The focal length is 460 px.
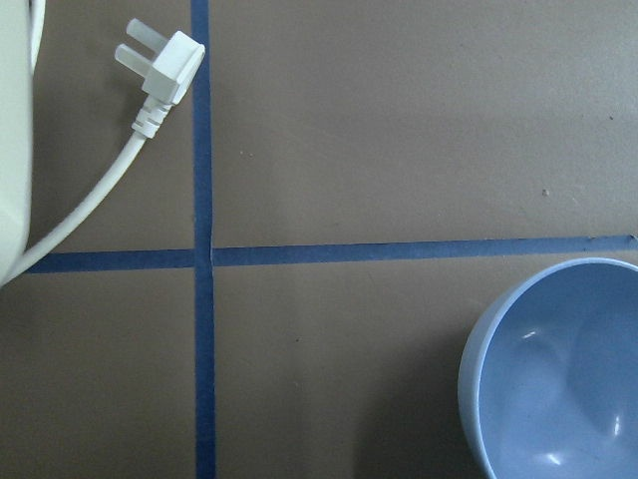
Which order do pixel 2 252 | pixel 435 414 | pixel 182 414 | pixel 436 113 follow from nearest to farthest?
pixel 2 252 < pixel 182 414 < pixel 435 414 < pixel 436 113

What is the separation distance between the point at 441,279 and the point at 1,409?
0.236m

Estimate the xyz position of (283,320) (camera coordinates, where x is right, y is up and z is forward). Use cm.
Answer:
(-1.9, -4.2, 25.0)

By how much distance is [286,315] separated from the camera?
25.1 cm

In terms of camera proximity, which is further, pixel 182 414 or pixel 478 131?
pixel 478 131

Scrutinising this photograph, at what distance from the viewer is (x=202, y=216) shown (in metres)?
0.249

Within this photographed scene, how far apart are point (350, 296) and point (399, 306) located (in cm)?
2.9

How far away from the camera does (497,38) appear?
0.291 m

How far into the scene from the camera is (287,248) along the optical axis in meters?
0.255

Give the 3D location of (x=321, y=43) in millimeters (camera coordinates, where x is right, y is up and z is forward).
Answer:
(1, 116, 271)

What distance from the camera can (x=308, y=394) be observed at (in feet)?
0.814

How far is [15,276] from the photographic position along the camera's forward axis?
0.231 meters

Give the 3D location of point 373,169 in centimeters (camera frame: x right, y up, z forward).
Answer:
(3.1, 4.2, 26.8)

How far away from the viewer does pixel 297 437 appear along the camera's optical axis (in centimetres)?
24.5

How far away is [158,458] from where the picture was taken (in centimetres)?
23.2

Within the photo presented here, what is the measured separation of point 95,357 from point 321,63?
0.201 metres

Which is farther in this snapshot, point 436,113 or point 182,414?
point 436,113

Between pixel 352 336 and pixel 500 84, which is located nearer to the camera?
pixel 352 336

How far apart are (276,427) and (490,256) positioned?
0.510 ft

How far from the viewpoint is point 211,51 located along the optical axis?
0.260m

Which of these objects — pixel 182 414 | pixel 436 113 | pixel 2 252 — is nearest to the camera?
pixel 2 252

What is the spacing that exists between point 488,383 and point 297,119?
181 millimetres

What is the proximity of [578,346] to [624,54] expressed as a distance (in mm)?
198
